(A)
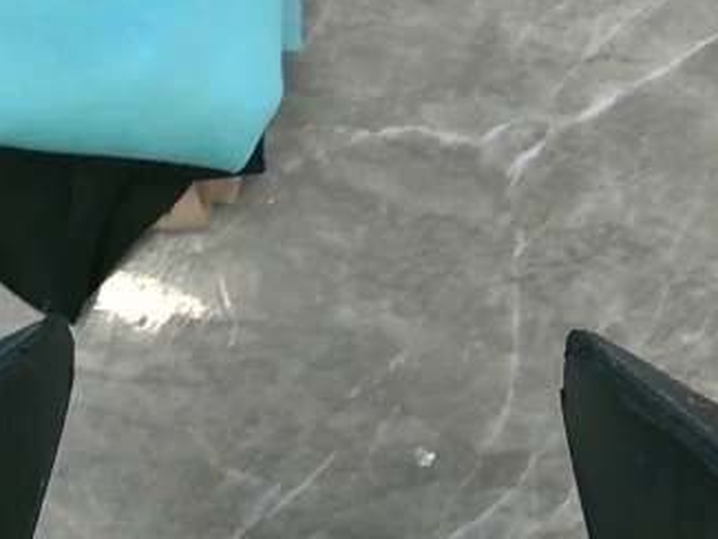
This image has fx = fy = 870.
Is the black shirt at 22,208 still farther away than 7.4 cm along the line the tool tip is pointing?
yes
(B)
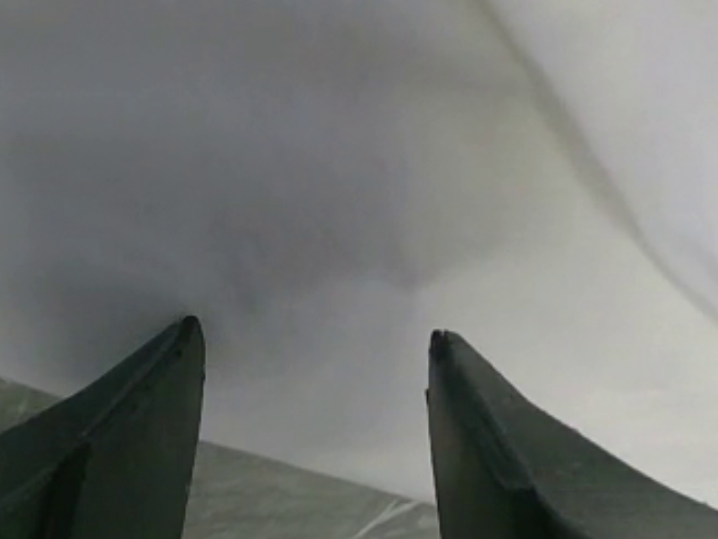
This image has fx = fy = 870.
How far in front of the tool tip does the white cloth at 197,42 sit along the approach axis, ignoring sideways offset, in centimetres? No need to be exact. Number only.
2
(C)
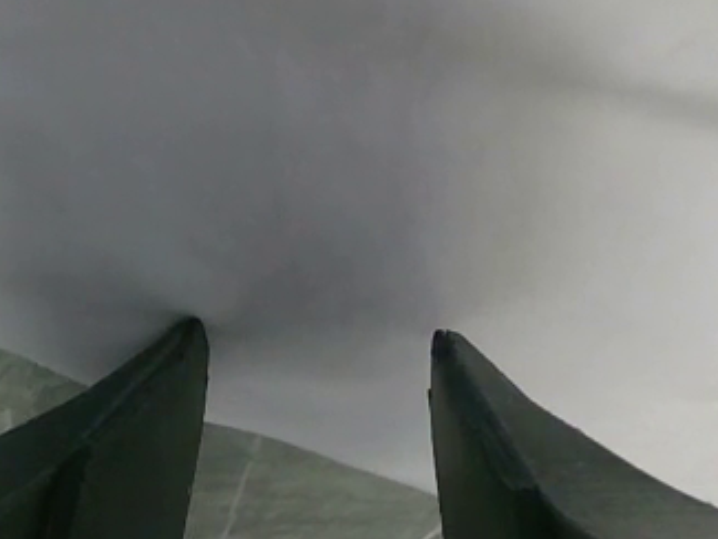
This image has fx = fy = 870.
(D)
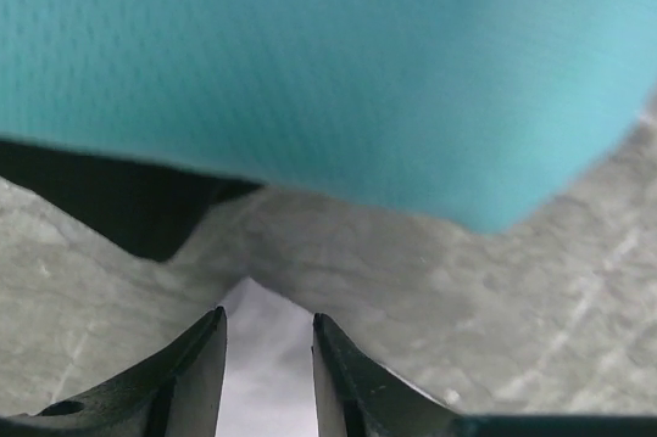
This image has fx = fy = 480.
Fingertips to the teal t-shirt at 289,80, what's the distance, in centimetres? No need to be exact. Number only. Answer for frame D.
11
